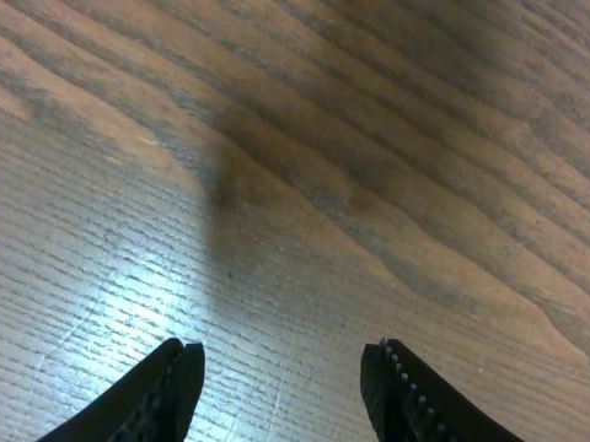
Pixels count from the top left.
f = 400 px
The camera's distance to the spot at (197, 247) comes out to 133mm.
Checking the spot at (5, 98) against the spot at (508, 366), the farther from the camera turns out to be the spot at (508, 366).
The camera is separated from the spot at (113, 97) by 123mm.
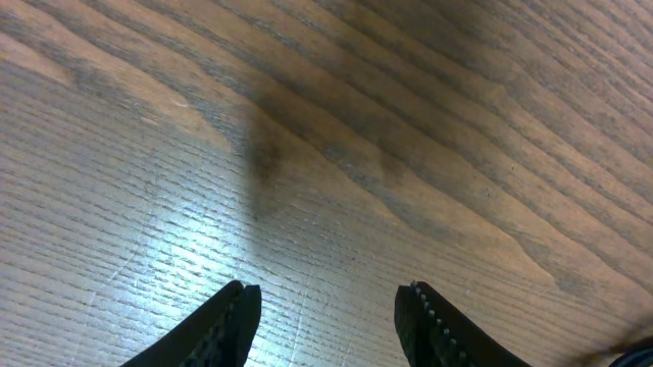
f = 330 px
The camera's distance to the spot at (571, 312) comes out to 162mm.
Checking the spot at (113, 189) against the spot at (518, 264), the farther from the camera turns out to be the spot at (518, 264).
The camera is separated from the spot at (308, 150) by 131mm.
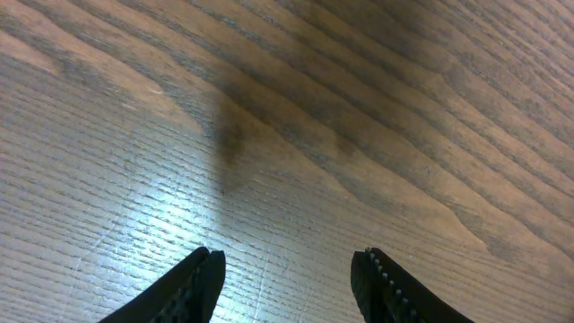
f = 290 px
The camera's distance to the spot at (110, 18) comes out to 114mm.
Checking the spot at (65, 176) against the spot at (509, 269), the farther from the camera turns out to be the spot at (509, 269).
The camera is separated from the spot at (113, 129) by 121mm.
